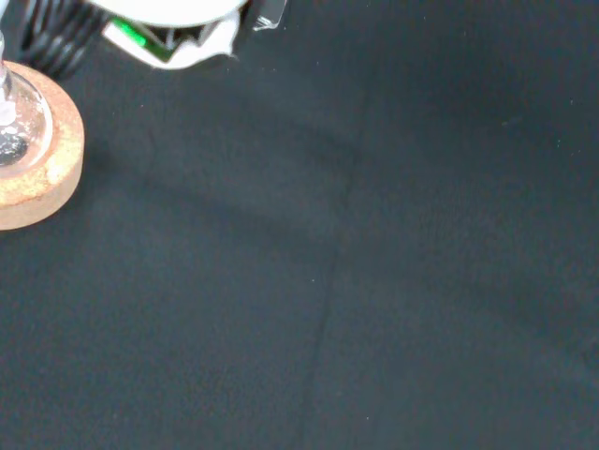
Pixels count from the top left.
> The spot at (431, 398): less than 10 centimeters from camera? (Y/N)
N
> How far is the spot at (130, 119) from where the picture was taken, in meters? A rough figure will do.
That's 0.33 meters.
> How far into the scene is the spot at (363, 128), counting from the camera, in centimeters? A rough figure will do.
It's about 40 centimeters away.
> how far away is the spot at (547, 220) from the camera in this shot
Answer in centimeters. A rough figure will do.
That's 43 centimeters.
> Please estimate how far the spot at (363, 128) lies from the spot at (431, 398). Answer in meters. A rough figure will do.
Looks like 0.18 meters.
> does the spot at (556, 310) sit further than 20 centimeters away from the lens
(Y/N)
Y
